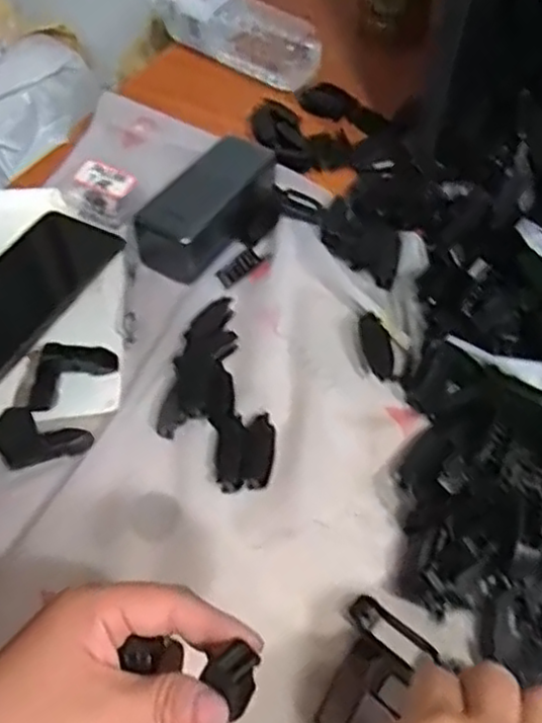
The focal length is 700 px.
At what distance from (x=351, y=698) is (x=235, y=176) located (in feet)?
1.196

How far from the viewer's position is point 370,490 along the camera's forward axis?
17.56 inches

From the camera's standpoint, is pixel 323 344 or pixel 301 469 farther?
pixel 323 344

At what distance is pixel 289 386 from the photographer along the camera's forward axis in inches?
19.09

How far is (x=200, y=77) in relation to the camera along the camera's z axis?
0.723m

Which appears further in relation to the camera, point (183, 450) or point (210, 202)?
point (210, 202)

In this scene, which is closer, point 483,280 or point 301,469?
point 301,469

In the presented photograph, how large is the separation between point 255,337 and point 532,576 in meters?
0.237

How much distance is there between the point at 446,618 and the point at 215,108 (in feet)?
1.843

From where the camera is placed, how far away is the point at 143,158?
0.621 metres

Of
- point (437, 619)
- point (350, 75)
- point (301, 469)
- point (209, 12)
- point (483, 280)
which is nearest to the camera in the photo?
point (437, 619)

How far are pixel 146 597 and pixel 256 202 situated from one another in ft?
1.177

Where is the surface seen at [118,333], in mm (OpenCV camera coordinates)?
(-110, -20, 507)

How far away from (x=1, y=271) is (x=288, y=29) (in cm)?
36.5

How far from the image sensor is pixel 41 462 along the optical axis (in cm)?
45.2

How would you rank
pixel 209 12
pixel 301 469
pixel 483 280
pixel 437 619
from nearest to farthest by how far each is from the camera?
pixel 437 619 < pixel 301 469 < pixel 483 280 < pixel 209 12

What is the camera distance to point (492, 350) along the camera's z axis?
461 millimetres

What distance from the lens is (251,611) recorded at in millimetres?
398

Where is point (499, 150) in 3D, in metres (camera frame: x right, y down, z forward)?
(0.184, -0.170, 0.555)

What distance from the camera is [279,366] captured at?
496 millimetres

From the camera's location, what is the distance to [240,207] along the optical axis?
0.559 m

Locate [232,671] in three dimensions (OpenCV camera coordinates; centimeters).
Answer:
(-1.5, 11.7, 26.9)

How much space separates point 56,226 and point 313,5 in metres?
0.427
